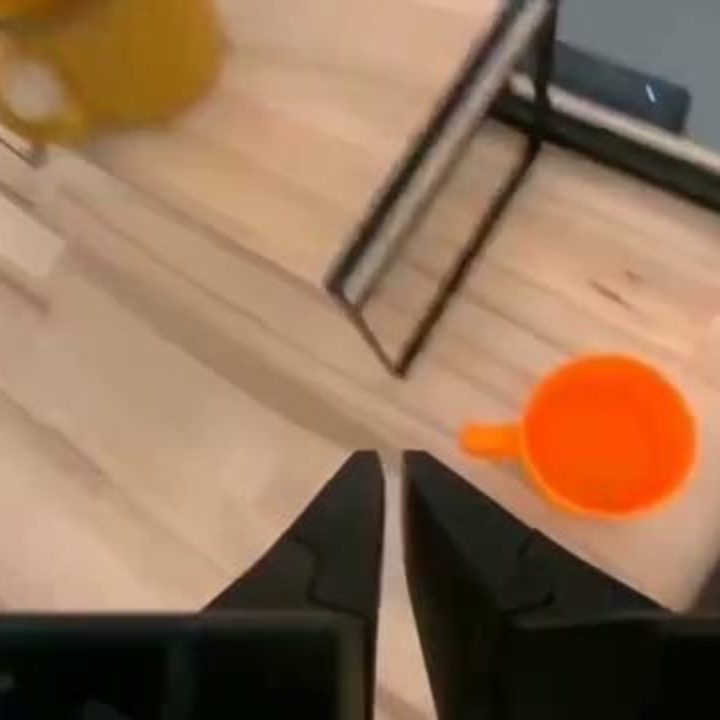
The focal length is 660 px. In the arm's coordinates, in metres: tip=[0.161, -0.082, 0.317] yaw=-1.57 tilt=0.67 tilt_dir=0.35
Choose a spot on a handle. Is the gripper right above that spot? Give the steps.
Handle: pixel (487, 441)
Going straight down, the gripper lands at: (488, 526)
Offset right in the picture ≈ 0.004 m
Offset up in the picture ≈ 0.048 m
Picture right, in the arm's axes = (cos(yaw), sin(yaw)) = (cos(-1.57), sin(-1.57)) = (0.001, -1.000)
Picture up, in the arm's axes = (-sin(yaw), cos(yaw)) = (1.000, 0.001)
Move = offset right * picture right + offset up * picture up = 0.004 * (0.001, -1.000) + 0.048 * (1.000, 0.001) = (0.048, -0.004) m
Target = tip + move = (0.161, -0.082) + (0.048, -0.004) = (0.209, -0.086) m
Distance to move = sqrt(0.048^2 + (-0.004)^2) = 0.048 m
Lined up (within 0.02 m)? 0.048 >= 0.02, so no
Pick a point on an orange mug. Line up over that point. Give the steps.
Orange mug: pixel (603, 439)
Going straight down, the gripper lands at: (488, 526)
Offset right in the picture ≈ 0.072 m
Offset up in the picture ≈ 0.051 m
Picture right, in the arm's axes = (cos(yaw), sin(yaw)) = (cos(-1.57), sin(-1.57)) = (0.001, -1.000)
Picture up, in the arm's axes = (-sin(yaw), cos(yaw)) = (1.000, 0.001)
Move = offset right * picture right + offset up * picture up = 0.072 * (0.001, -1.000) + 0.051 * (1.000, 0.001) = (0.051, -0.072) m
Target = tip + move = (0.161, -0.082) + (0.051, -0.072) = (0.212, -0.154) m
Distance to move = sqrt(0.051^2 + (-0.072)^2) = 0.088 m
Already lined up (within 0.02 m)? 0.088 >= 0.02, so no
